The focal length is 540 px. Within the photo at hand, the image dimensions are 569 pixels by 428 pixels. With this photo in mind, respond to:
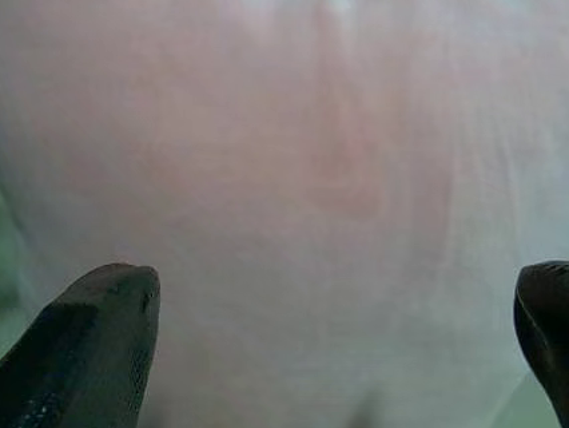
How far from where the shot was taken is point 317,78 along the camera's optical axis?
0.163 meters

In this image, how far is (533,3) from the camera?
0.593ft

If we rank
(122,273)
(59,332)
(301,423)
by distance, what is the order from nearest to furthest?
(59,332)
(122,273)
(301,423)

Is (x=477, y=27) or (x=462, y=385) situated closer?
(x=477, y=27)

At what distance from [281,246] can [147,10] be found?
0.263ft

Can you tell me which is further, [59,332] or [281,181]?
[281,181]

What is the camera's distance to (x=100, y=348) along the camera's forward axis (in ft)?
0.240

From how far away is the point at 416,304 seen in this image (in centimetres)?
18.5

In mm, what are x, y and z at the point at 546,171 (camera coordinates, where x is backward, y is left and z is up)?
(-177, -87, 14)

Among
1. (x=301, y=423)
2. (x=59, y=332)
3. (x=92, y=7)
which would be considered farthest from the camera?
(x=301, y=423)

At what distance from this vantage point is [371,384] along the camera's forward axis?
20.5 centimetres

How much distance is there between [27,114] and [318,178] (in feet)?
0.301

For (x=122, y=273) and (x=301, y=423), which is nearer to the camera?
(x=122, y=273)

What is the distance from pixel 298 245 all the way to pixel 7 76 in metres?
0.103

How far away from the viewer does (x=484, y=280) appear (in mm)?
184

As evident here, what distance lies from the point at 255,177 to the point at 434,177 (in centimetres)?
5.7

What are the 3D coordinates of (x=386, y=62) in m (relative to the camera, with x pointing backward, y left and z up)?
(-0.166, -0.031, 0.046)

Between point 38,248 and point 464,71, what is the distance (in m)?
0.156

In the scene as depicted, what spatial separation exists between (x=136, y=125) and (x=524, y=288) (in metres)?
0.116

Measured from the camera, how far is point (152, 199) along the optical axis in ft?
0.554

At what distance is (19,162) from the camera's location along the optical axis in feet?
0.587

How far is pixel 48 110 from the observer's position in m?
0.166

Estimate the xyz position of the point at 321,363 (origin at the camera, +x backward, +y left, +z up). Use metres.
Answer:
(-0.196, -0.013, -0.055)
